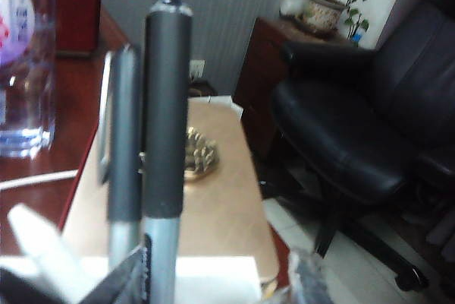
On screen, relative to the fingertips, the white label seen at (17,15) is higher.
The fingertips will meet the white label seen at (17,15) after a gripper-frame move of 14.6 cm to the left, 3.3 cm up and 17.0 cm forward.
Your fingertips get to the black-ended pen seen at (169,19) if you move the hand 1.0 cm to the left, 6.1 cm up and 2.1 cm forward.
